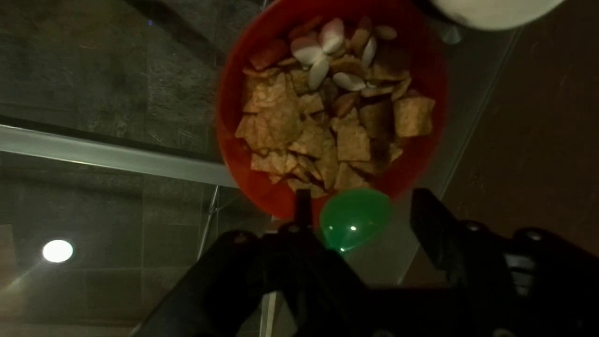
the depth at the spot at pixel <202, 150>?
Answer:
975 mm
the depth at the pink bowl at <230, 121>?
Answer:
173 mm
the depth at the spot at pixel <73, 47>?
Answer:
794 mm
